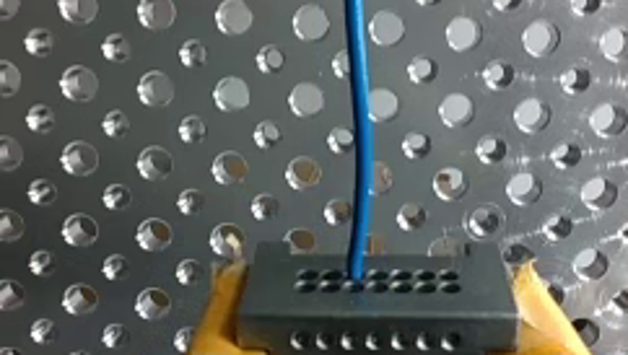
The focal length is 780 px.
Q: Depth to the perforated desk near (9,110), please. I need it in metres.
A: 0.214
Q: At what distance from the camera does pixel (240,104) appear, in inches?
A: 8.3
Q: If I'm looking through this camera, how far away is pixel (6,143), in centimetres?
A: 21.7
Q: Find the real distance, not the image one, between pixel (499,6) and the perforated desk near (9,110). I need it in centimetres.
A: 13.2
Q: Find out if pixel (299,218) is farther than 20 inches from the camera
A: No.
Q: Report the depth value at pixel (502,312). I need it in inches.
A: 4.1
